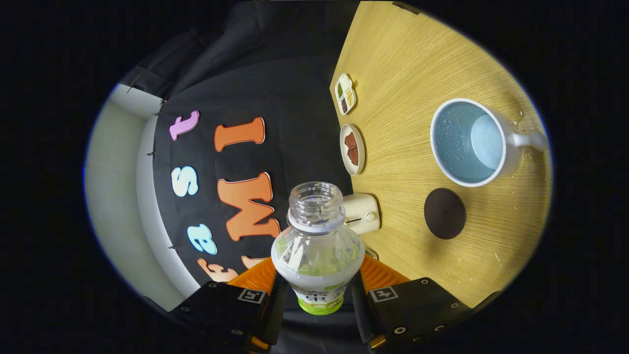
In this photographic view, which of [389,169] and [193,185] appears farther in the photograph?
[193,185]

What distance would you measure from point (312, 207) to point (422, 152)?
0.236 meters

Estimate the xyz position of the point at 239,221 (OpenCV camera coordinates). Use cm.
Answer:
(-37.0, 20.4, 65.8)

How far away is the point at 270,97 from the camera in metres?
0.669

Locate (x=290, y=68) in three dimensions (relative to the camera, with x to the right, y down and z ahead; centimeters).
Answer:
(-16.3, -73.5, 66.4)

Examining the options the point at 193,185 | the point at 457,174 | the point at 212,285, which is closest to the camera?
the point at 212,285

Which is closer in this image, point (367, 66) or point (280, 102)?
point (367, 66)

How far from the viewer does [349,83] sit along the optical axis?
39.6cm

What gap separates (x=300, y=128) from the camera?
2.223 ft

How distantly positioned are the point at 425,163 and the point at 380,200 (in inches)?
7.65

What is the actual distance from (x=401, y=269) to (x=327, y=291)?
312mm

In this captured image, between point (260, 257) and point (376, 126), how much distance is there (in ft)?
2.562

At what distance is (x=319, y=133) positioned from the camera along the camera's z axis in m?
0.682

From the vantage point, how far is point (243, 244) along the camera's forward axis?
0.664 meters

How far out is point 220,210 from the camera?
0.655 metres

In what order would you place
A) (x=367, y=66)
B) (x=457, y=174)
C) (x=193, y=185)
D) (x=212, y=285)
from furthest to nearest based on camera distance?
(x=193, y=185), (x=367, y=66), (x=457, y=174), (x=212, y=285)

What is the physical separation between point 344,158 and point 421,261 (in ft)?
1.581

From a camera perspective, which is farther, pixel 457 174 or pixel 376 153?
pixel 376 153

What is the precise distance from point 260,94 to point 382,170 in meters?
0.732

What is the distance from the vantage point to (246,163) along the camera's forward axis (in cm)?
66.3

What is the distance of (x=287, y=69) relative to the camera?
26.16 inches

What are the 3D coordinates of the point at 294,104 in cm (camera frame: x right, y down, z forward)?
(-12.0, -43.1, 67.5)

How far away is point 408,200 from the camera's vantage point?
0.278 metres
